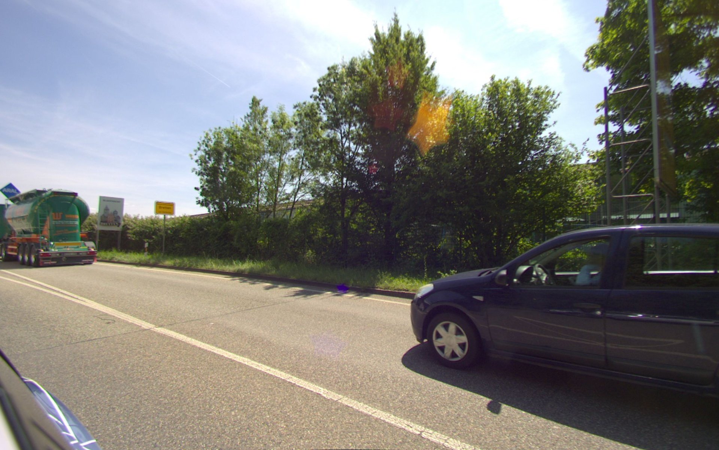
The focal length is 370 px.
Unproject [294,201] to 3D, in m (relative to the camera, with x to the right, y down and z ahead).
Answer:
(-3.36, -1.25, 21.30)

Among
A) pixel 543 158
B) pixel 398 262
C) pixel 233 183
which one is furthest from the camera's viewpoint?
pixel 233 183

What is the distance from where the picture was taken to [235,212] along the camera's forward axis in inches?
782

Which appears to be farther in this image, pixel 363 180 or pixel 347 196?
pixel 347 196

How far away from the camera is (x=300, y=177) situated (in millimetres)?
19309

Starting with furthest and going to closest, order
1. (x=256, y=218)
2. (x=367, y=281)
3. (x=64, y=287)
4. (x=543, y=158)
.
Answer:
(x=256, y=218)
(x=64, y=287)
(x=543, y=158)
(x=367, y=281)

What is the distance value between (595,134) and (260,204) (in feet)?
46.7

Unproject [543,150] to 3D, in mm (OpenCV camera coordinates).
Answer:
(5528, -2065, 10900)

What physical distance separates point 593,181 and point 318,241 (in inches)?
397

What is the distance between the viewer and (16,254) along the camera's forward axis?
2084 cm

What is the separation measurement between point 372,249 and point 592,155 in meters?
8.60

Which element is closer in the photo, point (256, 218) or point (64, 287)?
point (64, 287)

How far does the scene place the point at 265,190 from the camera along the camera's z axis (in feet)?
62.6

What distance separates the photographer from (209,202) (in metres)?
22.7

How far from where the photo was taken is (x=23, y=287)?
11514 mm

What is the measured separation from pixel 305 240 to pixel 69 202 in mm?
11907

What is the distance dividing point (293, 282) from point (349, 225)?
465 centimetres

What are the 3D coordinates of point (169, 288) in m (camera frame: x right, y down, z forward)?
(-5.28, 1.79, 10.69)

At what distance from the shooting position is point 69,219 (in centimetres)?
1802

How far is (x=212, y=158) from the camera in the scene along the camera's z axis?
2138cm

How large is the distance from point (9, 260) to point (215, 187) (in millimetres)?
12646

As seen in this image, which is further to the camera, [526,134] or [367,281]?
[526,134]

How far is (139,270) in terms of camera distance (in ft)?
58.3
